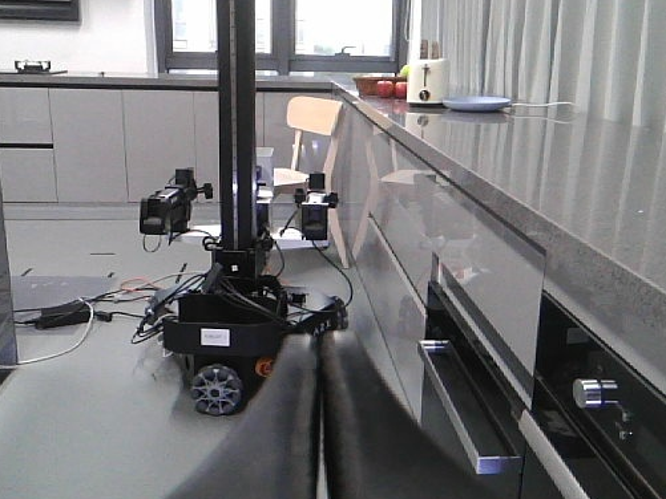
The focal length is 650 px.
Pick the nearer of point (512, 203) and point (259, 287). point (512, 203)
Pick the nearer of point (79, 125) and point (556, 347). point (556, 347)
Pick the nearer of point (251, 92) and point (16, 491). point (16, 491)
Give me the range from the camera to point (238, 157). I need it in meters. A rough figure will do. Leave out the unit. 2.0
